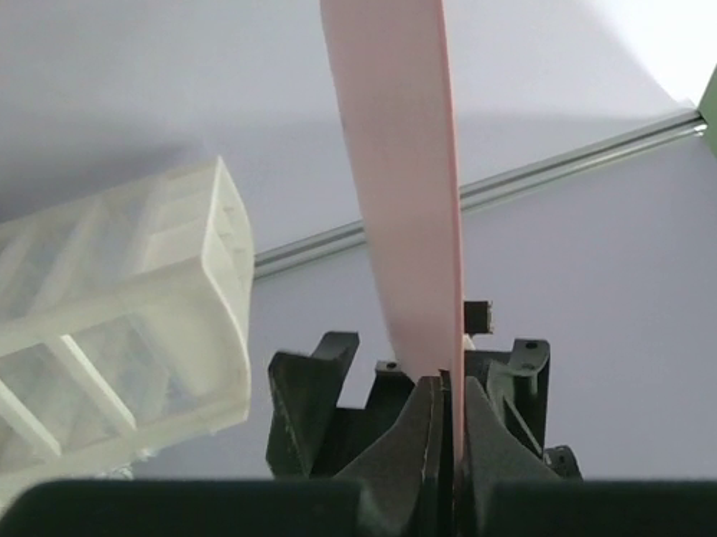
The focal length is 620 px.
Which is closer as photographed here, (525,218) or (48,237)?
(48,237)

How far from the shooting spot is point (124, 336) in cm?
52.0

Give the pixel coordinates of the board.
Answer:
(392, 152)

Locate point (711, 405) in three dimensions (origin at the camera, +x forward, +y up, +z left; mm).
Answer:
(771, -187, -483)

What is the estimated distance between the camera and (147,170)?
715 mm

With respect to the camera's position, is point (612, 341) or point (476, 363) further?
point (612, 341)

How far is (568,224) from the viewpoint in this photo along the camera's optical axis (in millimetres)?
912

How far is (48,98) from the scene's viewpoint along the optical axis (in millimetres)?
595

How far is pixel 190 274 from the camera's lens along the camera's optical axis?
495 mm

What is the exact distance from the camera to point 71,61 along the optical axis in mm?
566

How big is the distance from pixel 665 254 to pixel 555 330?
207mm

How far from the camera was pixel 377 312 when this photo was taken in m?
0.92

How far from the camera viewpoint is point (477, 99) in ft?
2.49

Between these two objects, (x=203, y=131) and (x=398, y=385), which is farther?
(x=203, y=131)

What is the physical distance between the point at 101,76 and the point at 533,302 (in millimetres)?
597

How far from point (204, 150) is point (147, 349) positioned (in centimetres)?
26.4

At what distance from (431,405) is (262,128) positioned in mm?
621

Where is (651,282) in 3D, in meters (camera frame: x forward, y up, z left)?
(0.853, -0.019, -0.430)
